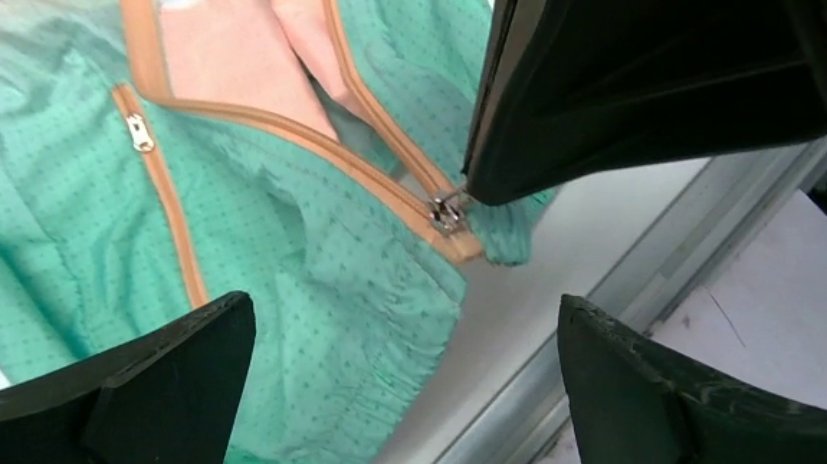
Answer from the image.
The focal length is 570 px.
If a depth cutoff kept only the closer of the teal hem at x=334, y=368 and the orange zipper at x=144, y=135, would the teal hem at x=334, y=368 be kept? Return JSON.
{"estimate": "yes"}
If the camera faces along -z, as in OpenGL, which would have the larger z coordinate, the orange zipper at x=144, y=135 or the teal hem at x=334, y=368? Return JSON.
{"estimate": "the teal hem"}
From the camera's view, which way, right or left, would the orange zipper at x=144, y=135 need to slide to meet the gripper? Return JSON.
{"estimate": "right"}
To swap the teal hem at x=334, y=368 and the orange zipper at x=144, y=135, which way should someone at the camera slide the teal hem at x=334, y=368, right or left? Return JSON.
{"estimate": "left"}
